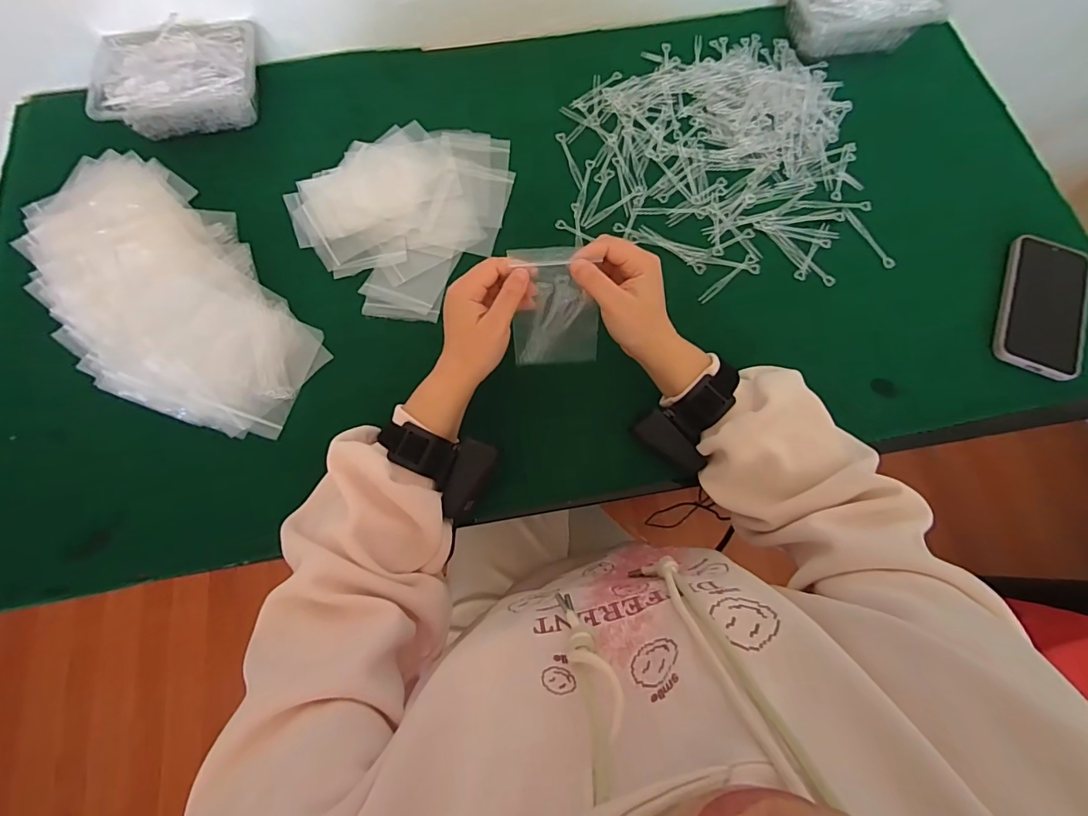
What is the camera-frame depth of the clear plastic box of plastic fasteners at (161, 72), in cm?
55.9
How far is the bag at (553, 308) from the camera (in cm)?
43.6
